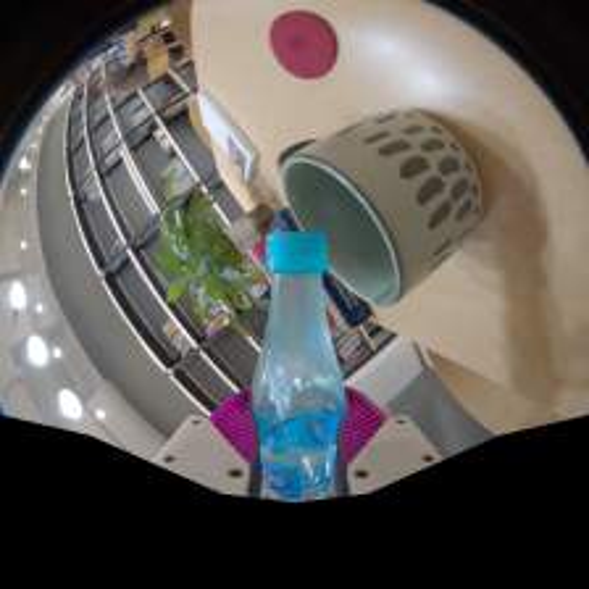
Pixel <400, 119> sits 9.2 cm from the camera.
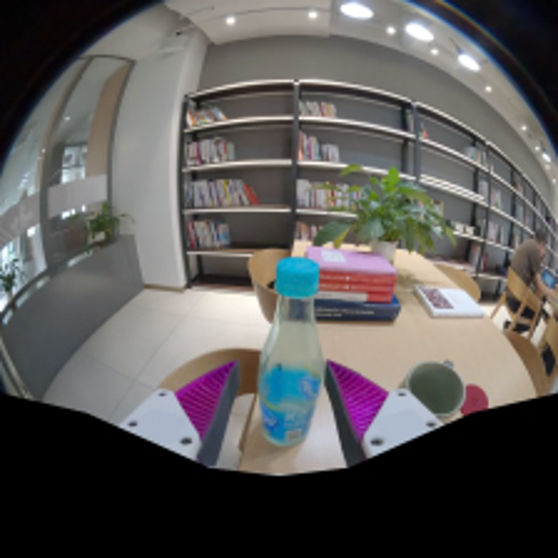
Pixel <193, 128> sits 151.5 cm from the camera.
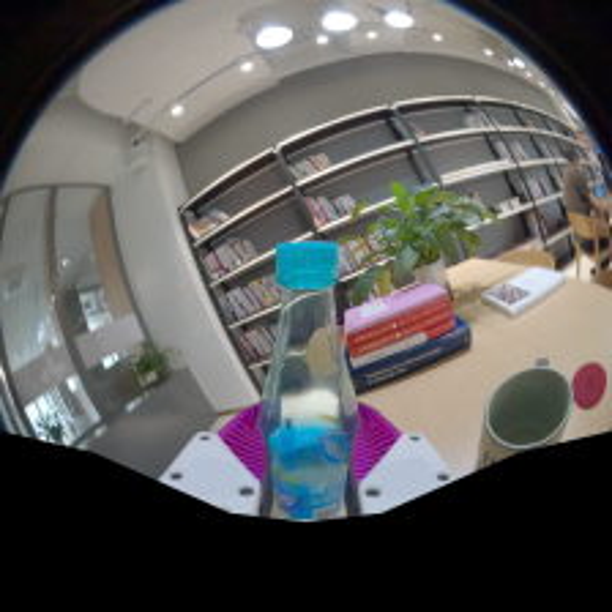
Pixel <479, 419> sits 20.9 cm from the camera.
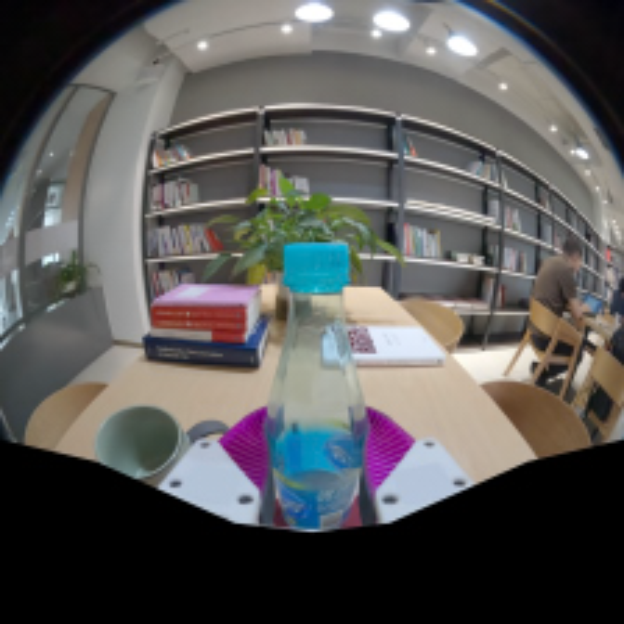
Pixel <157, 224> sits 187.1 cm from the camera.
